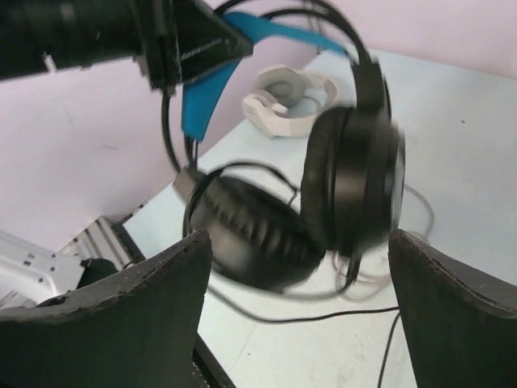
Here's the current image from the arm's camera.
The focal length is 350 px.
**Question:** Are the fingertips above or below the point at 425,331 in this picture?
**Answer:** above

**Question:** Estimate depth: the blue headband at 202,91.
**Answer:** roughly 29.3 cm

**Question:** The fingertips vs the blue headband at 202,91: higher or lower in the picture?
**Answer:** lower

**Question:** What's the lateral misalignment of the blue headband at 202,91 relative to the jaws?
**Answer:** 8.1 cm to the left

